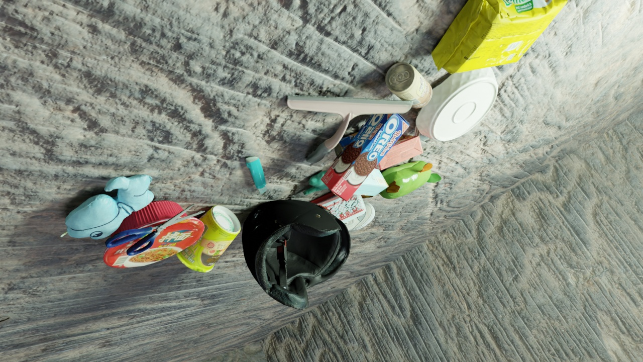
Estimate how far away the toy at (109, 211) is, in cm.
77.0
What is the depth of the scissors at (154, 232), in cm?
80.7
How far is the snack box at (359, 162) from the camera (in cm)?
95.0
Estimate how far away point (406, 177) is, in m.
1.28
